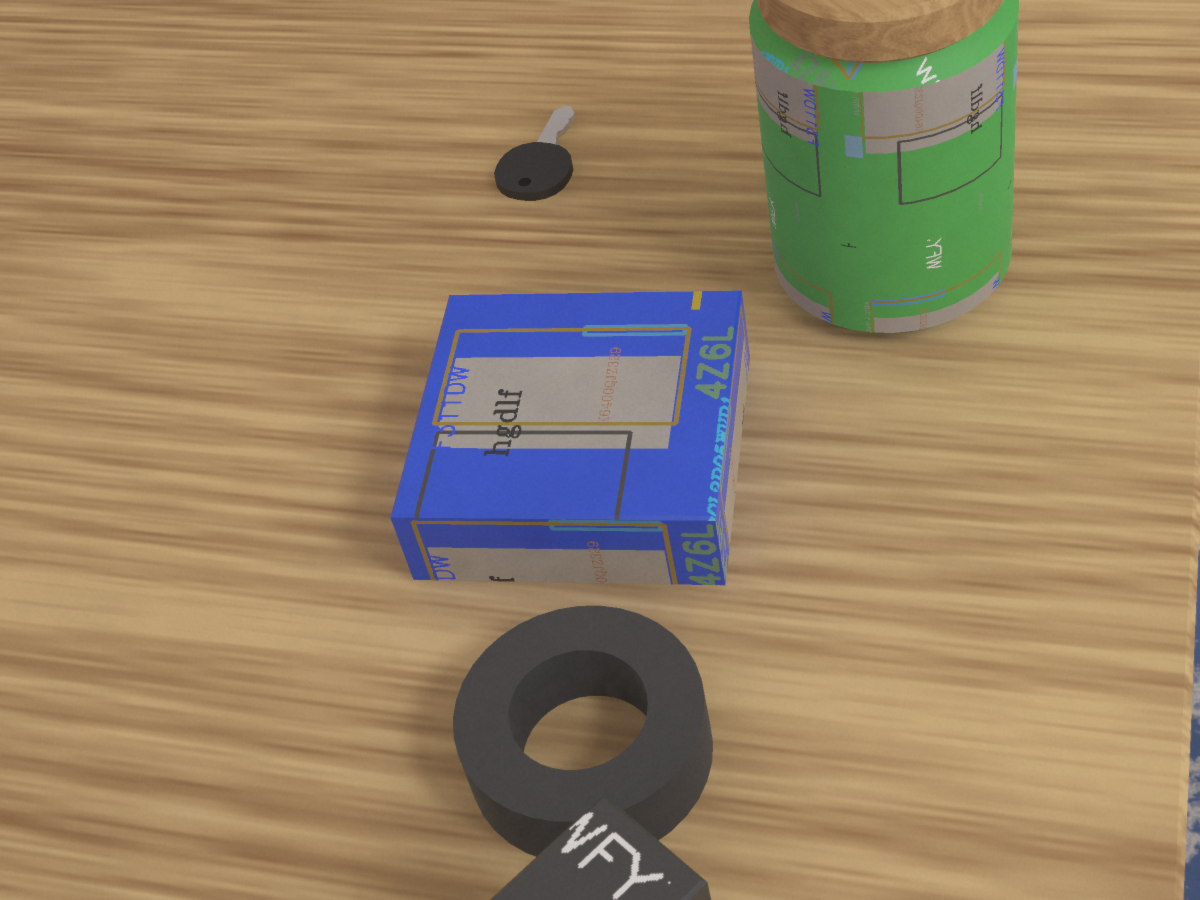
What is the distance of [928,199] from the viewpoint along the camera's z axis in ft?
1.488

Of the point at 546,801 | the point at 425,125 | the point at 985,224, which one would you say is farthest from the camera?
the point at 425,125

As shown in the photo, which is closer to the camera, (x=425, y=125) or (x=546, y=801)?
(x=546, y=801)

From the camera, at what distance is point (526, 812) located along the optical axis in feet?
1.283

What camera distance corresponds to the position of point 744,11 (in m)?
0.605

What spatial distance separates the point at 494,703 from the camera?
1.349 ft

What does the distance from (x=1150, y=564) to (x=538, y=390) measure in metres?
0.157

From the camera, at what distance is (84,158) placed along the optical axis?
0.605 meters

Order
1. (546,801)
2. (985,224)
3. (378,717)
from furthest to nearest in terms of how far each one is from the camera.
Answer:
(985,224), (378,717), (546,801)

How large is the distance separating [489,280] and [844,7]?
156 mm

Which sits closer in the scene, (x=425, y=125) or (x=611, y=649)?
(x=611, y=649)

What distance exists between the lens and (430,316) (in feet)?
1.733

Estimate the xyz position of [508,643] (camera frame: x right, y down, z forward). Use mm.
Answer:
(-21, 45, 422)

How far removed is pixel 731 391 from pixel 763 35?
0.089m

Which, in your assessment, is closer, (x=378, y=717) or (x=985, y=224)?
(x=378, y=717)

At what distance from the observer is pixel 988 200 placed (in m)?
0.465

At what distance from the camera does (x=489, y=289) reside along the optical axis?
20.95 inches

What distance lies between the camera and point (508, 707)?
410 millimetres

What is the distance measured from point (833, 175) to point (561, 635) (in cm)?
13.5

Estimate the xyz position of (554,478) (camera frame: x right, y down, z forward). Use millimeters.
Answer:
(-11, 7, 443)

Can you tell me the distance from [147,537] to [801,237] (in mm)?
193

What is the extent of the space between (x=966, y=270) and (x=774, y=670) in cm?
12.4

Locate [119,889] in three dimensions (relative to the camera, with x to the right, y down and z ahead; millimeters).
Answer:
(-111, 101, 416)
